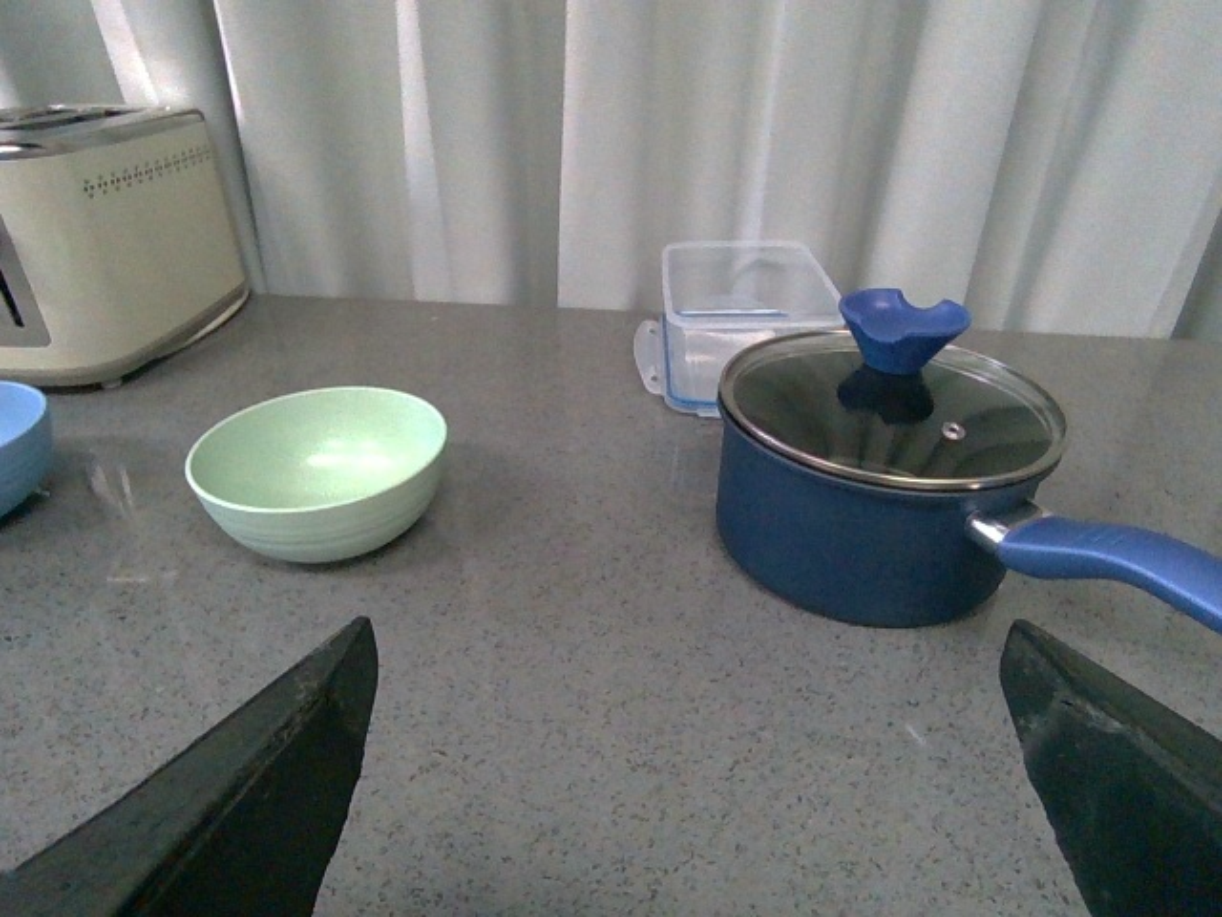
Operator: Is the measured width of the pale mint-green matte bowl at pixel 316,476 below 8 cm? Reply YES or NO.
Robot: NO
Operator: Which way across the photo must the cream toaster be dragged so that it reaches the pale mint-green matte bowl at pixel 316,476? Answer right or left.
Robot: Right
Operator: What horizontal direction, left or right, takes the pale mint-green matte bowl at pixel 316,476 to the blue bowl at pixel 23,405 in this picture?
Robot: Left
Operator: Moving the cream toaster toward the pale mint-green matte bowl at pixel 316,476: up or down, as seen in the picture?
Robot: Down
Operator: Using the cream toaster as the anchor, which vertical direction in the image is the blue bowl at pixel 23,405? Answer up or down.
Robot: Down
